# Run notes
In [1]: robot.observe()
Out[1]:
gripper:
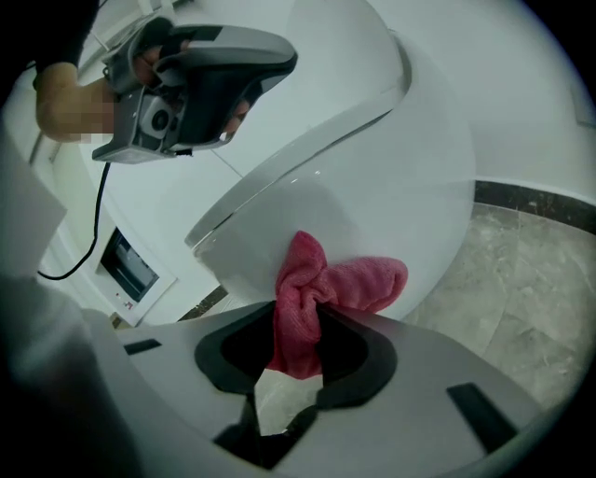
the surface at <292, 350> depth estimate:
7.6 cm
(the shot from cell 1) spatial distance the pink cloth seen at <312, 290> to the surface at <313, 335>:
3.0 cm
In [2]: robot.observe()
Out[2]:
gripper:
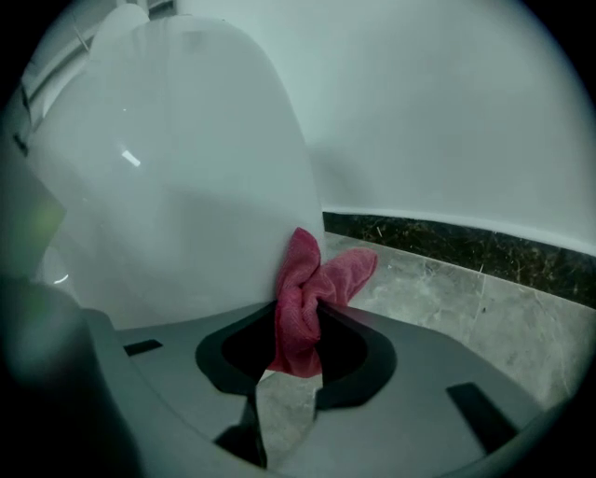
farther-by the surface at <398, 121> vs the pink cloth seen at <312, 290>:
7.0 cm
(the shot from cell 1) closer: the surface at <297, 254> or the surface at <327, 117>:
the surface at <297, 254>
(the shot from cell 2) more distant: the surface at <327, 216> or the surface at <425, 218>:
the surface at <327, 216>
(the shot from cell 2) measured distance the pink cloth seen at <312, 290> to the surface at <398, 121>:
28.9 cm
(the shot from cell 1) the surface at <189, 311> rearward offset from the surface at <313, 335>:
75.0 cm
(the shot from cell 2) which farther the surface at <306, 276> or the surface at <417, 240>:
the surface at <417, 240>
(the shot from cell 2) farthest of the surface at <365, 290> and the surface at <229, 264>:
the surface at <365, 290>
